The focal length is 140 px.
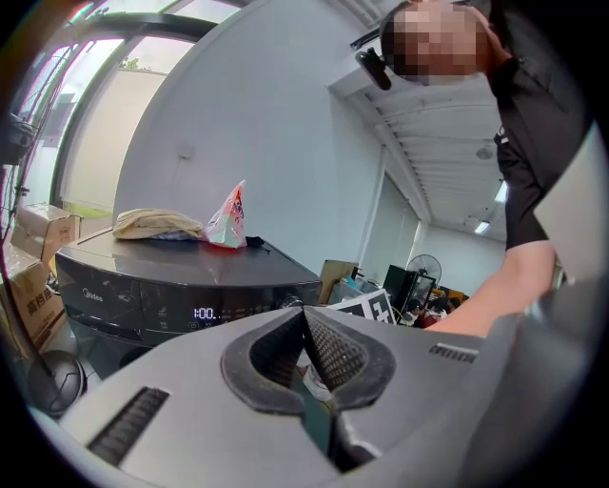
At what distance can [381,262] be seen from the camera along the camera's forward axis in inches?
102.81

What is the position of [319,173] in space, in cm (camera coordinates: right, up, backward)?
(15.1, 58.0, -118.8)

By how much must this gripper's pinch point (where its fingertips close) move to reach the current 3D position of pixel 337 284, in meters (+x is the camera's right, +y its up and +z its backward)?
(0.390, -0.448, -1.443)

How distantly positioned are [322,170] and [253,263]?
1.117 meters

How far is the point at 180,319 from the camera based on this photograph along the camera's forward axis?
179mm

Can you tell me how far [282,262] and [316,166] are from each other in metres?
1.016

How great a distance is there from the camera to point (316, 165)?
115.2 cm

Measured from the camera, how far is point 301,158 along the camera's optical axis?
105.9 cm

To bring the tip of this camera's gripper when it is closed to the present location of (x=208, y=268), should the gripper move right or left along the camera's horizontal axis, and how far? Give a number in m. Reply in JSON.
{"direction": "left", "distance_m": 0.197}

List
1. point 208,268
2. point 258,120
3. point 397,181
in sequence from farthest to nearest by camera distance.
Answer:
point 397,181
point 258,120
point 208,268

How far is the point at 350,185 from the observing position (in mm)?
1448

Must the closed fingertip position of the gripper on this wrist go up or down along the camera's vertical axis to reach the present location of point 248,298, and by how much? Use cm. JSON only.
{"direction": "down", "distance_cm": 5.7}

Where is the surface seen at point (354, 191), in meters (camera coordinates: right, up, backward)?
(0.584, 0.546, -1.501)

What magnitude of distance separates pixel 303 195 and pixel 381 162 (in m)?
1.421

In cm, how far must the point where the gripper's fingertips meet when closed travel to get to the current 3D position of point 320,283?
27.8

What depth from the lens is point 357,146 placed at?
54.35 inches

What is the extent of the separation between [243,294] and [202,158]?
898mm

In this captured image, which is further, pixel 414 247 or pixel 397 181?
pixel 414 247

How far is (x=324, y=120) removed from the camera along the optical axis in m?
1.075

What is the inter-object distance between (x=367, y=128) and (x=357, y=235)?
1.371m

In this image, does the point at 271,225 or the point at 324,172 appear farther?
the point at 324,172

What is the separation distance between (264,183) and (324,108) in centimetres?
94.8

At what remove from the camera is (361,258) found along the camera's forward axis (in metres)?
1.830

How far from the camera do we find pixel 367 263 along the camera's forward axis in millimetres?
2271

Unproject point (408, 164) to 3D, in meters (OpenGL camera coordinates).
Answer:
(1.914, 1.358, -2.050)

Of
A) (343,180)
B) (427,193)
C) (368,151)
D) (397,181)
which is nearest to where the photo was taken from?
(343,180)

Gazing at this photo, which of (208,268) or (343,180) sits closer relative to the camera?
(208,268)
